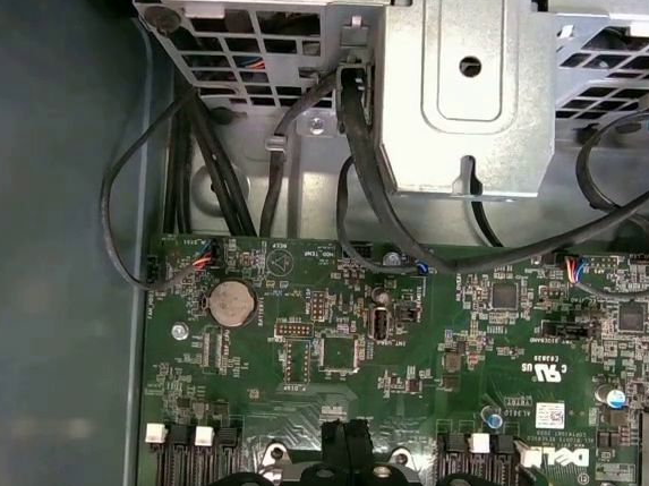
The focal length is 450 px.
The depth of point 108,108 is 7 in.
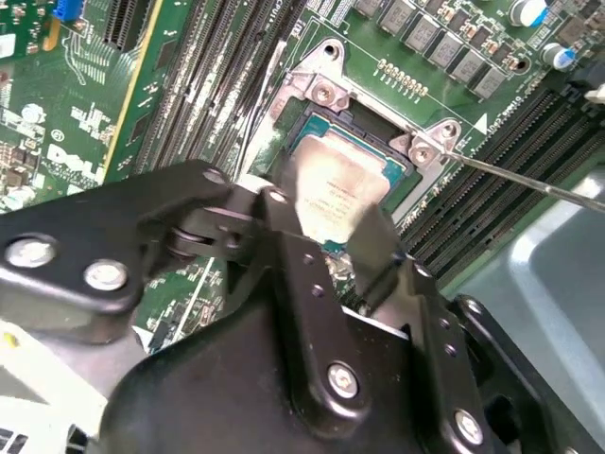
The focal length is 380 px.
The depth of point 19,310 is 2 in.
